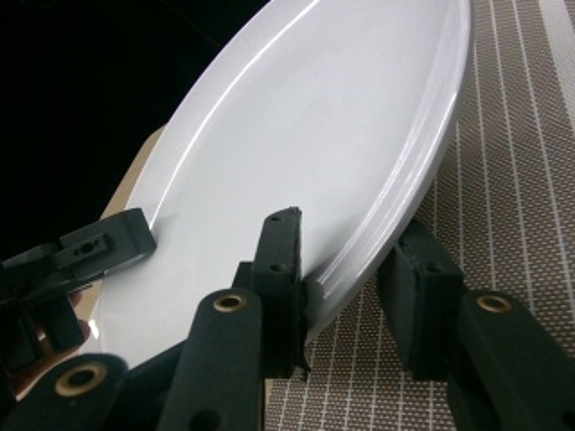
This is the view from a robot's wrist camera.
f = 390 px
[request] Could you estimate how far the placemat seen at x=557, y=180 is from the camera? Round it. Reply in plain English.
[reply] Depth: 6 inches.
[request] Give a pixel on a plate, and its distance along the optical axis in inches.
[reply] x=286, y=135, 7 inches
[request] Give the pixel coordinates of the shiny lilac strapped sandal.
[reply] I don't see a shiny lilac strapped sandal.
